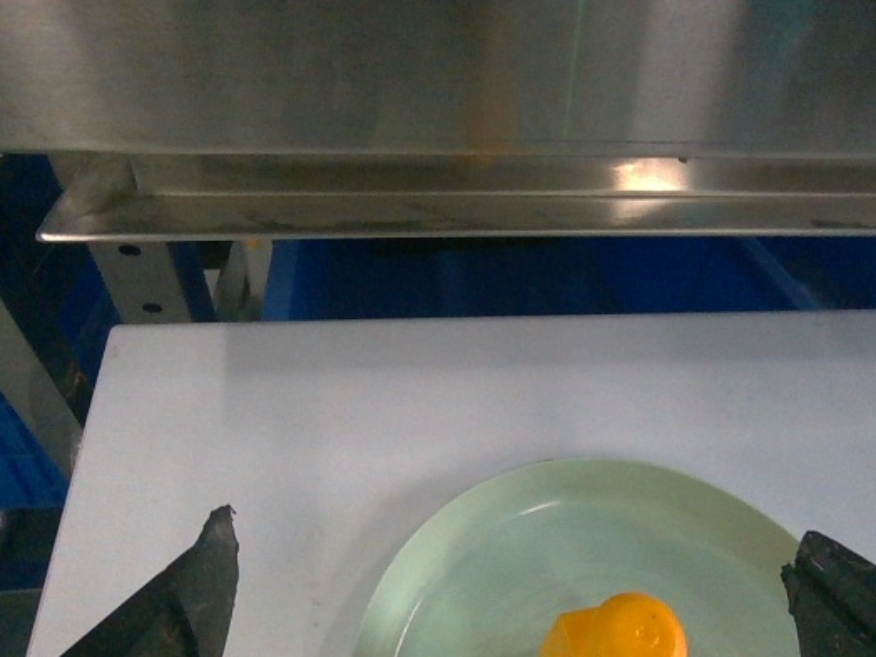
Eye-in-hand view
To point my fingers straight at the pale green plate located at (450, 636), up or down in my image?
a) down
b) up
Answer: a
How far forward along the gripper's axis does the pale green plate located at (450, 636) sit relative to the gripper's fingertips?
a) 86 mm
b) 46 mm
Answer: a
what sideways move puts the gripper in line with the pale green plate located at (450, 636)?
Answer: Left by 7 mm.
